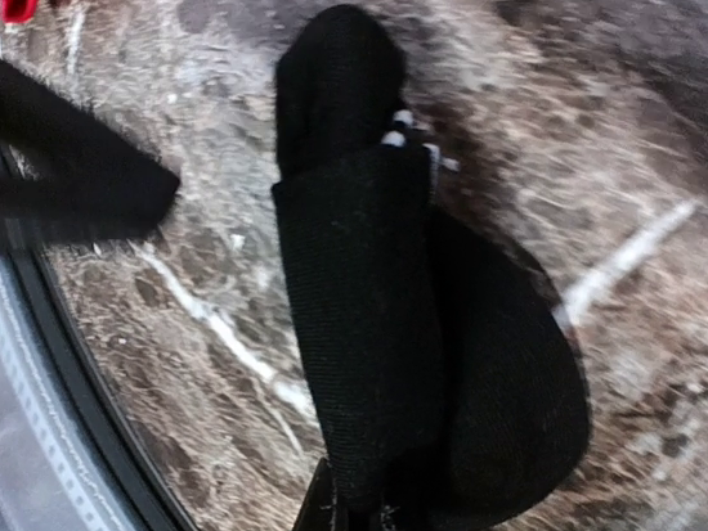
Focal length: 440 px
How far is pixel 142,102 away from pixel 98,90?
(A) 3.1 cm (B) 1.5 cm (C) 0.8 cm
(A) 3.1 cm
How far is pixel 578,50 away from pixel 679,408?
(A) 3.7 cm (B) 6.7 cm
(B) 6.7 cm
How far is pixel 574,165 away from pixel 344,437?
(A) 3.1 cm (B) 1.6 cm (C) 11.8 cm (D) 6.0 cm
(D) 6.0 cm
